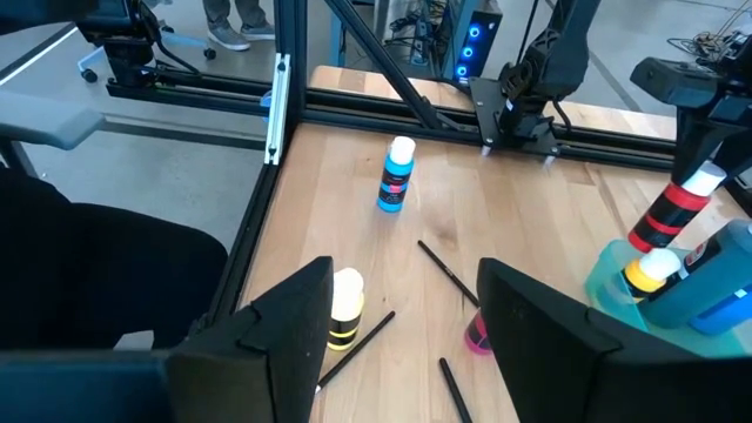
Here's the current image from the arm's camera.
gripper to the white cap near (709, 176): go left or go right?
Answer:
I'd say right.
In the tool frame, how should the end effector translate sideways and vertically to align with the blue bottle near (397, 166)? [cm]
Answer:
The gripper should go 1.6 cm right and 5.4 cm down.
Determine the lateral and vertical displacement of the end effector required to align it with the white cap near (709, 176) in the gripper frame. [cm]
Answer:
Aligning the claw with the white cap near (709, 176) in the gripper's own frame takes 28.1 cm right and 3.4 cm down.
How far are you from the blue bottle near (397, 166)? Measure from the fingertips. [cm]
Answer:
Distance is 34.1 cm.
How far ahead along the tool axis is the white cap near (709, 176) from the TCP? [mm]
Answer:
Looks like 222 mm.
